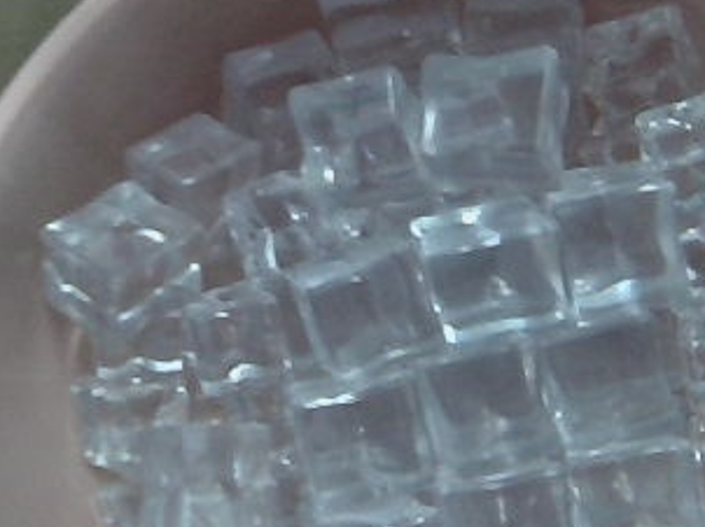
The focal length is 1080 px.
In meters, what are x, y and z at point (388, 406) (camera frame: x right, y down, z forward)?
(0.007, 0.027, 0.211)

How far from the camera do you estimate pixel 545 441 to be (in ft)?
0.71

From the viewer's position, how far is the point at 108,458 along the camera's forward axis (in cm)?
22.3

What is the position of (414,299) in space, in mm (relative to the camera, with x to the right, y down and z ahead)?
(11, 7, 208)

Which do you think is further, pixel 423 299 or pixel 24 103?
pixel 423 299

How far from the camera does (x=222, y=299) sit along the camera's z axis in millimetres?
216

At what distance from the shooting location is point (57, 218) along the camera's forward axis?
203mm

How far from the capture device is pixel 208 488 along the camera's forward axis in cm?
21.7

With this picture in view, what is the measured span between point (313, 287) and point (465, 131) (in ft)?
0.13

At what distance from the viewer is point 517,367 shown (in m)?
0.21

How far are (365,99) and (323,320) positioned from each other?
4.3cm

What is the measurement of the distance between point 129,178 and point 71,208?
15mm

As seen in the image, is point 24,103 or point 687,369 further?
point 687,369

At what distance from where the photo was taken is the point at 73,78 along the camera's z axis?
0.17 m

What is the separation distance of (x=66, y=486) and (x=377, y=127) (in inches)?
3.85

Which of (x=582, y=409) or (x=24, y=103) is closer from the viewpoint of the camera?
(x=24, y=103)

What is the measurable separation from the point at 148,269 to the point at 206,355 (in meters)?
0.02

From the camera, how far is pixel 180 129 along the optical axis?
21.7 cm

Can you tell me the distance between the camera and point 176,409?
22.1 centimetres

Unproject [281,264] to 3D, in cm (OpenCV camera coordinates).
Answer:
(-1.4, 0.0, 21.1)
